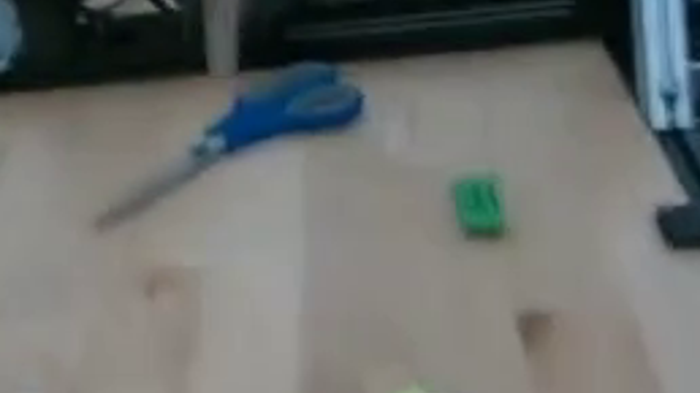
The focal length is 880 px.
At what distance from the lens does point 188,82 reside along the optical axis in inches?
23.83

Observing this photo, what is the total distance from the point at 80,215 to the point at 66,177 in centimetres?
4.5

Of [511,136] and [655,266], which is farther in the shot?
[511,136]

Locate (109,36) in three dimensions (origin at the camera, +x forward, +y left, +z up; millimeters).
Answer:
(617, 170, 114)

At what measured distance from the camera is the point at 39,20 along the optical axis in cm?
59.4

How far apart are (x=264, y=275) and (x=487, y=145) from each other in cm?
15.9

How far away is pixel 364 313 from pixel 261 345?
0.05m

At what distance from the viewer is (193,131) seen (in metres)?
0.55

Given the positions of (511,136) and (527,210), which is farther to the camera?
(511,136)

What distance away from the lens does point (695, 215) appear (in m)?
0.44

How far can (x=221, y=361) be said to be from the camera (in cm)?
38.4

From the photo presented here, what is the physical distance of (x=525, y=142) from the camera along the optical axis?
520 millimetres

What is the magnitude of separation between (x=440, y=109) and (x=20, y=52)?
29.5cm

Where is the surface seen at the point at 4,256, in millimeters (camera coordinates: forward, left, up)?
(453, 187, -31)

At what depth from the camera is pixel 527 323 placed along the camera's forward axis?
0.40 meters

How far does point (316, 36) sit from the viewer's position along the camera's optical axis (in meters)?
0.61

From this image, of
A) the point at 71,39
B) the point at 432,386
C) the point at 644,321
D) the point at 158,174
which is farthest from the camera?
the point at 71,39

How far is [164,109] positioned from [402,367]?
0.28 meters

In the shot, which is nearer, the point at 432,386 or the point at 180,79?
the point at 432,386

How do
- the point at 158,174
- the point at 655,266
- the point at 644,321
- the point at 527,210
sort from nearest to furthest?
the point at 644,321, the point at 655,266, the point at 527,210, the point at 158,174

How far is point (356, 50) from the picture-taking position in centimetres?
61.1

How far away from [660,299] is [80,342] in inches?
10.13

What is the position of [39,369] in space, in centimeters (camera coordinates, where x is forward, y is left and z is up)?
(38.0, 14.2, -7.9)
